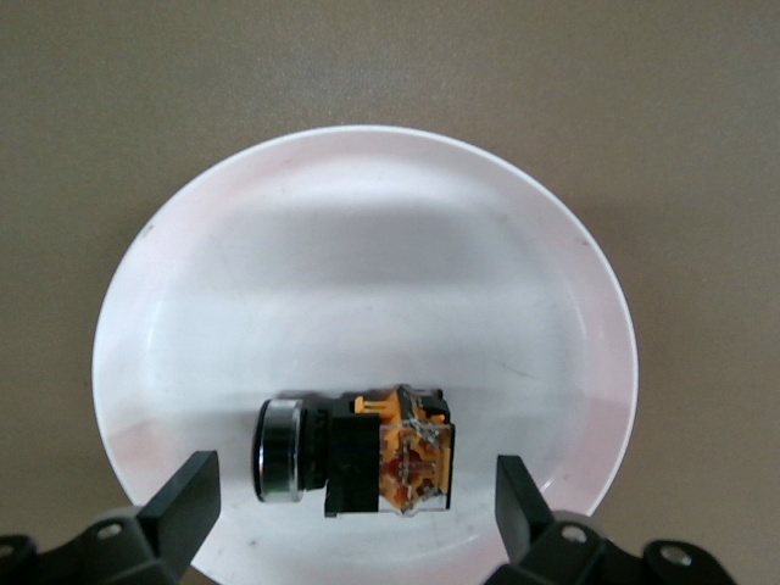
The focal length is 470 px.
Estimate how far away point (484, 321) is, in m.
0.173
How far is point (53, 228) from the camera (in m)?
0.164
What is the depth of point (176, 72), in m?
0.152
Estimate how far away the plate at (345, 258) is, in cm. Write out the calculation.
Physical size ≈ 17.9 cm
Opposite edges: (94, 355), (635, 355)
Size in the image = 635 − 94 = 541 px
Depth = focal length × physical size / size in the image = 470 × 17.9 / 541 = 15.6 cm
